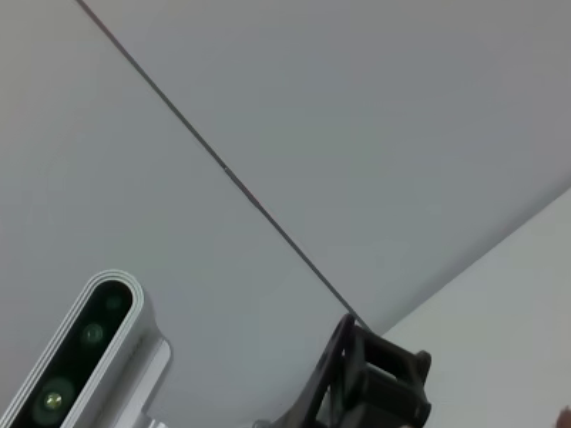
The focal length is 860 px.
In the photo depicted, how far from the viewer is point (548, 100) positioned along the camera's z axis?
2.651ft

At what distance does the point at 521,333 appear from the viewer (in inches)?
26.72

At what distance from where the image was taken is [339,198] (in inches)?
31.87

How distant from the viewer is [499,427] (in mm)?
616

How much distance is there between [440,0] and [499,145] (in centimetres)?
14.7

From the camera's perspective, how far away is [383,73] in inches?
30.61

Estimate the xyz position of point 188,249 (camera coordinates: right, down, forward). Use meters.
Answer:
(-0.091, 0.033, 0.805)

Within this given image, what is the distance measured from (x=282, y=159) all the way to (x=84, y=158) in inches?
6.97

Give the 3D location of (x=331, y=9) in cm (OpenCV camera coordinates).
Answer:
(3.9, -17.6, 75.3)

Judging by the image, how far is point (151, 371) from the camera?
0.359 metres

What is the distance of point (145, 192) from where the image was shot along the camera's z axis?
782 millimetres

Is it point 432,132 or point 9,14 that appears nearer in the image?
point 9,14

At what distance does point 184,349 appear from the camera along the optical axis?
83.6 centimetres

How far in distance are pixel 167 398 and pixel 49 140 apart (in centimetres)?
28.1

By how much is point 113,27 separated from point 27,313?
27.6cm

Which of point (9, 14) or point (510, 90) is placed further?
point (510, 90)

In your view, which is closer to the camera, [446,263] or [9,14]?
[9,14]

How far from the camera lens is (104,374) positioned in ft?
1.093

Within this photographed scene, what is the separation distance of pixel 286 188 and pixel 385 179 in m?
0.093

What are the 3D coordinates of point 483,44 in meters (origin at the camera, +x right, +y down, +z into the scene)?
(0.176, -0.151, 0.782)

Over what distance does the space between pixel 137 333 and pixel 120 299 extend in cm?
1.6
